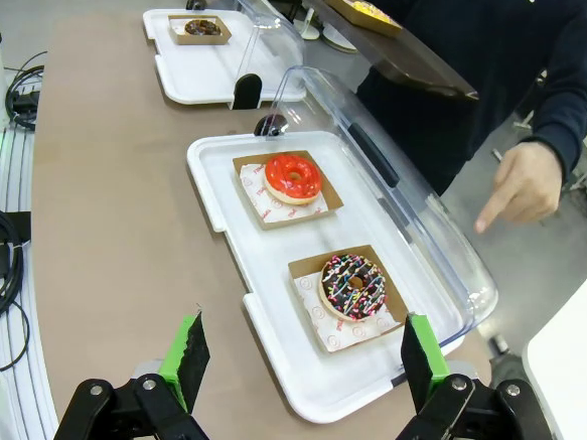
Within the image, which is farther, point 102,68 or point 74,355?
point 102,68

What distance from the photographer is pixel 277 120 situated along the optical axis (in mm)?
598

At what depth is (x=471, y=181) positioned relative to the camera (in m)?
2.56

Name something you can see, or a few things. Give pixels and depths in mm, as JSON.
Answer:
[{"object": "red glazed donut", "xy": [293, 177], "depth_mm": 570}, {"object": "sprinkled chocolate donut", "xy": [353, 286], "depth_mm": 471}]

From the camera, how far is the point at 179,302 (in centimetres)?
42.8

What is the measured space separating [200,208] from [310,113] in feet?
1.17

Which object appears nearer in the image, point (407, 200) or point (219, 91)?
point (407, 200)

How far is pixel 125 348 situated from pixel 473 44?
75.3 centimetres

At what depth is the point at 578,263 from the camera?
98.12 inches

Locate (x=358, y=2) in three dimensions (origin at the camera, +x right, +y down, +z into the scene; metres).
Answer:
(0.139, -0.466, 0.679)

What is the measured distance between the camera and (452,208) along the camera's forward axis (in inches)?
89.49

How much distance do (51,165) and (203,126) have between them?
0.910ft

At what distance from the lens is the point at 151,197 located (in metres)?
0.51

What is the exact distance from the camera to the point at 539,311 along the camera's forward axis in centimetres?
197.1

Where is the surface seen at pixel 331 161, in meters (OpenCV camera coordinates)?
(0.070, -0.106, 0.658)

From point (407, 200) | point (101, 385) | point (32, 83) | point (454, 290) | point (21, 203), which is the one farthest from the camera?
point (32, 83)

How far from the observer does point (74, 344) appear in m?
0.35

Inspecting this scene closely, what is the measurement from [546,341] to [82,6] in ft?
12.50
